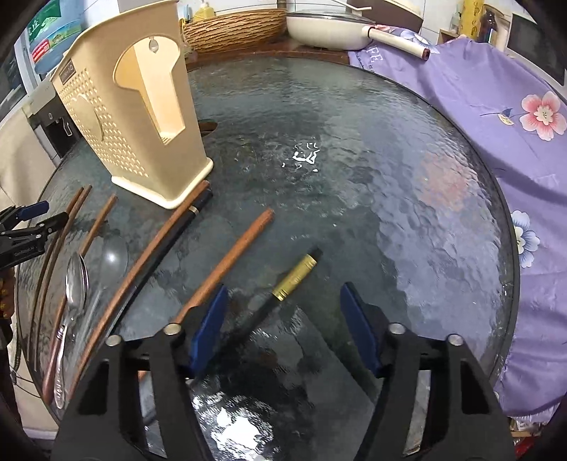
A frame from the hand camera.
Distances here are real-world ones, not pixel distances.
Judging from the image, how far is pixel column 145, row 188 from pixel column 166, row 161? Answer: 5 cm.
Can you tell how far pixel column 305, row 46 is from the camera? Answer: 51 cm.
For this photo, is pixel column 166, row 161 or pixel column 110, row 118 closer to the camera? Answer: Pixel column 110, row 118.
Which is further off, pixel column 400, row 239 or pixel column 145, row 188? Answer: Pixel column 145, row 188.
